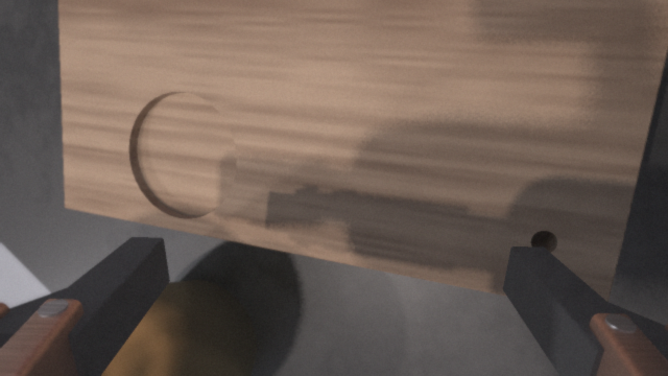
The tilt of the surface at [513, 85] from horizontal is 0 degrees.
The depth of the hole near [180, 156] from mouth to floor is 4 mm.
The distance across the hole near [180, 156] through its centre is 47 mm.
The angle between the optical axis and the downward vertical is 19 degrees.
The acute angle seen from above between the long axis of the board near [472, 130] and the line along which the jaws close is 4 degrees.
